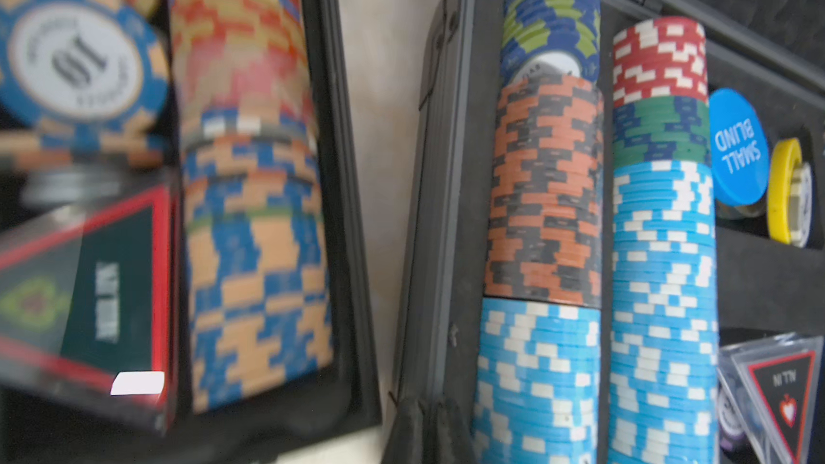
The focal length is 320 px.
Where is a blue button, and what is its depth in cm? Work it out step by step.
Position in the image: (739, 139)
Edge pixels: (735, 91), (743, 204)
Span in pixels = sqrt((743 - 735)^2 + (204 - 91)^2) = 113 px
Physical span: about 5.5 cm
Distance from the camera = focal length * physical span / span in pixels = 320 * 5.5 / 113 = 15.6 cm
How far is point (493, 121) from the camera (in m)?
0.12
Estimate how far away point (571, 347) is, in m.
0.10
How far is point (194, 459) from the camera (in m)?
0.09
